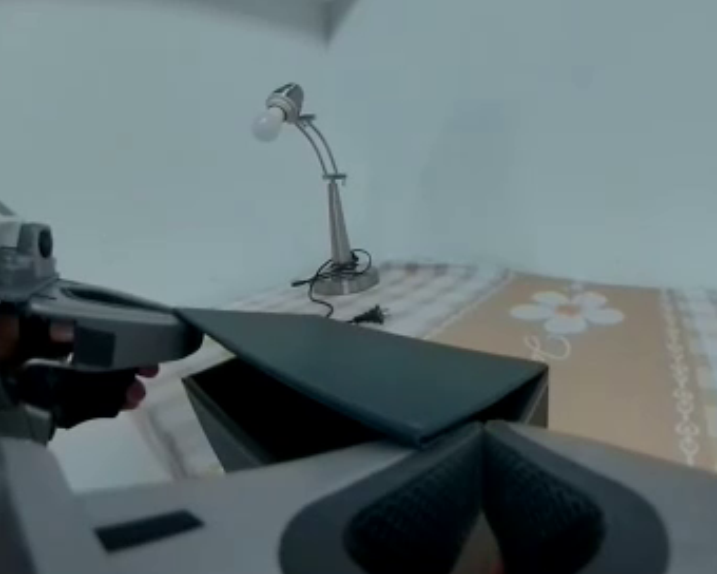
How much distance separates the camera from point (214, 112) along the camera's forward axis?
0.741 metres

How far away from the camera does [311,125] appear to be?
0.577 meters

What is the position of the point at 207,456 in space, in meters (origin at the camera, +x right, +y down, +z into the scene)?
(-0.141, 0.147, 0.276)

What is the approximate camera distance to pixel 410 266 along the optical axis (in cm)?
79.6

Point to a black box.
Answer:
[228,410]

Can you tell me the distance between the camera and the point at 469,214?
0.681 meters

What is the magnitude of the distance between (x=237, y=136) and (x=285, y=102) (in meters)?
0.342

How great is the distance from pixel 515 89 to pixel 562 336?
516 mm

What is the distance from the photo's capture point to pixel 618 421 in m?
0.190

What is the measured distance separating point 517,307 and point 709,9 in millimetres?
673

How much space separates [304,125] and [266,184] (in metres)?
0.311

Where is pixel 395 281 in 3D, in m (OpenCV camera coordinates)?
(0.082, -0.012, 0.729)

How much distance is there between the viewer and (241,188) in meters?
0.815

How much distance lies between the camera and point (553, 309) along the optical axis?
426 mm

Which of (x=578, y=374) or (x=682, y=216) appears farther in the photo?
(x=682, y=216)

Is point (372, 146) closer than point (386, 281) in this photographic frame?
No

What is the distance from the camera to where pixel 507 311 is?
0.459m

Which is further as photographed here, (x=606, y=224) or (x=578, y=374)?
(x=606, y=224)
